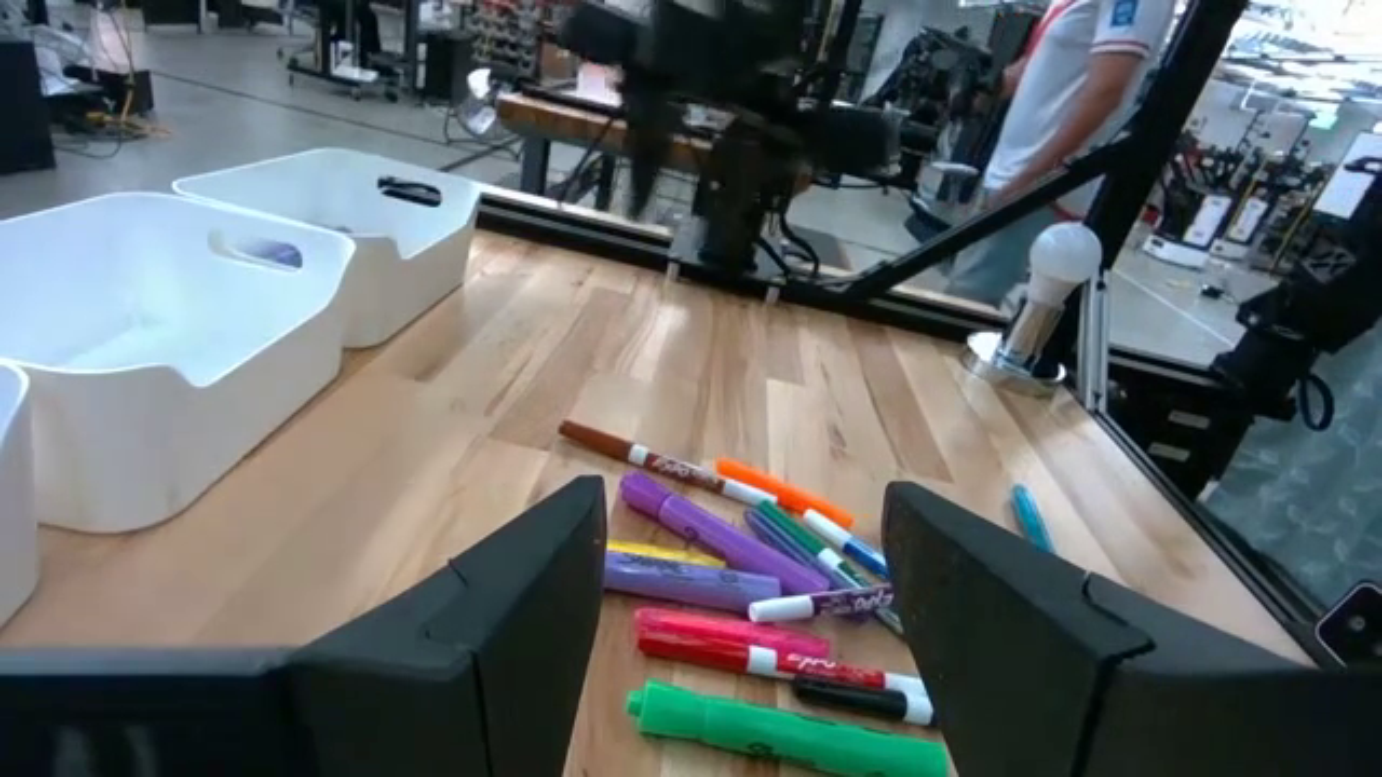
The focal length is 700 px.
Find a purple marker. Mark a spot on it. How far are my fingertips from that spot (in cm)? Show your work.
Where the fingertips would meet: pixel (760, 517), depth ~ 11.0 cm
Purple marker: pixel (750, 557), depth ~ 34.4 cm
Forward = object depth - fingertip depth = 34.4 - 11.0 = 23.4 cm
Right of the fingertips ~ 1.7 cm
Down from the fingertips ~ 6.1 cm
Distance = sqrt(forward**2 + right**2 + down**2) = sqrt(23.4**2 + 1.7**2 + 6.1**2) = 24.2 cm
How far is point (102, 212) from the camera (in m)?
0.382
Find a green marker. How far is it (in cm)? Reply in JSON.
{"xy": [741, 730], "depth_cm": 25.5}
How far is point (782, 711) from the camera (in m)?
0.264
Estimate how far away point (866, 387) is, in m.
0.598
